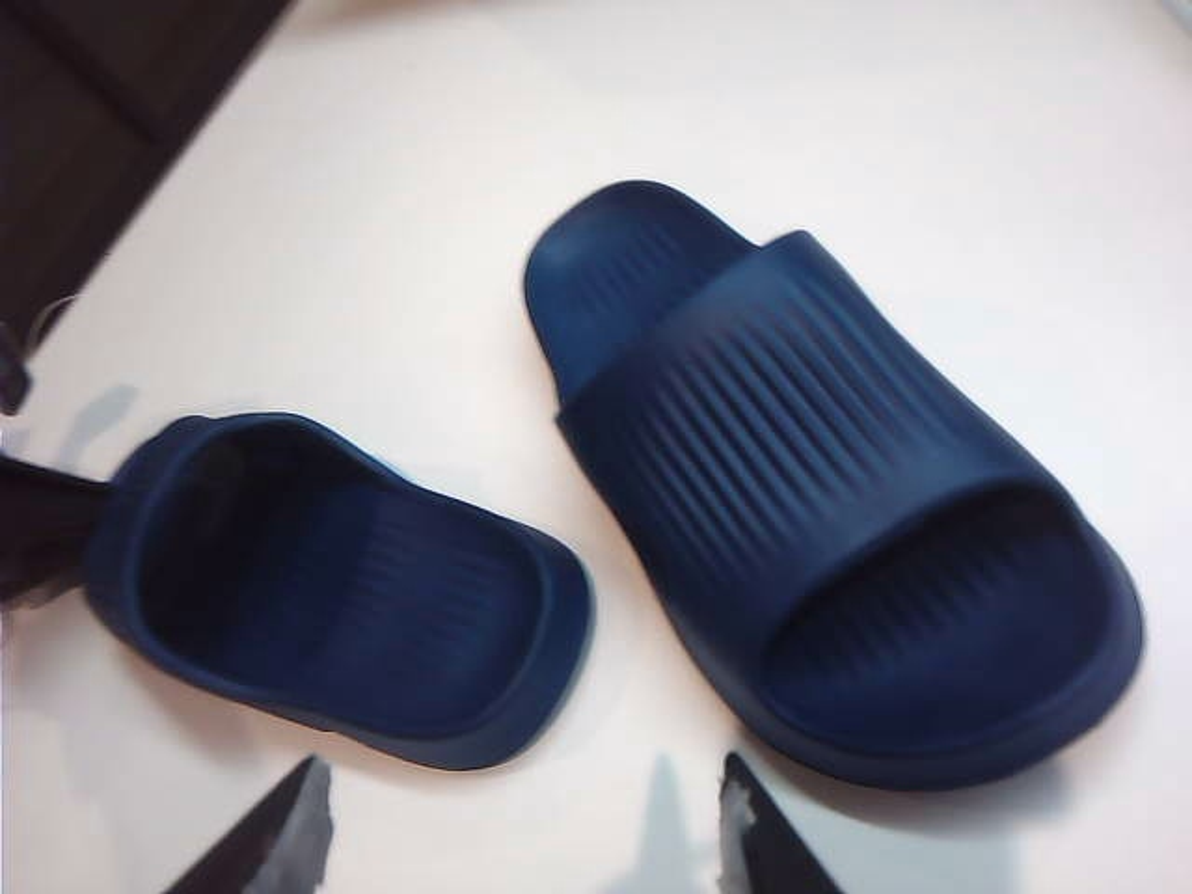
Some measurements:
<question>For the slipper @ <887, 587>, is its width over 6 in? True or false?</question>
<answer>false</answer>
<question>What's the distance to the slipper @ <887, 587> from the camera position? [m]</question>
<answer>The slipper @ <887, 587> sits about 0.237 m away.</answer>
